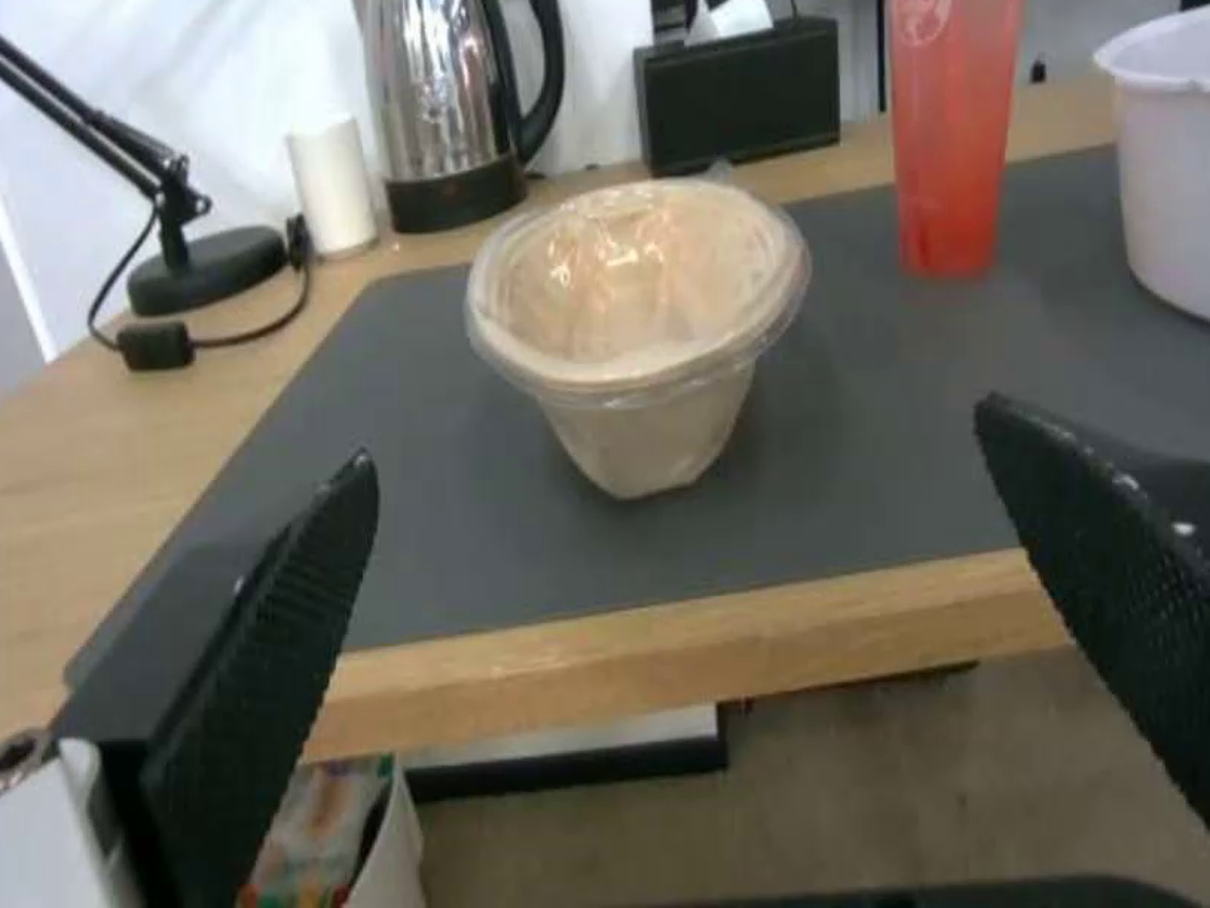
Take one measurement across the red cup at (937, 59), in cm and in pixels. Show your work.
True size: about 6.5 cm
Endpoints: (891, 55), (1013, 68)
Apparent size = sqrt((1013 - 891)^2 + (68 - 55)^2) = 123 px
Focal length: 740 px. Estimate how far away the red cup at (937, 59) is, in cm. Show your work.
Depth = focal length * true size / apparent size = 740 * 6.5 / 123 = 39.1 cm
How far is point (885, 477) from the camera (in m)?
0.303
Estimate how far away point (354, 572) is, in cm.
11.5
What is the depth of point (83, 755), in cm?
6.4
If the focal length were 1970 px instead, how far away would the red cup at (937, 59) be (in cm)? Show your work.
Depth = focal length * true size / apparent size = 1970 * 6.5 / 123 = 104.1 cm
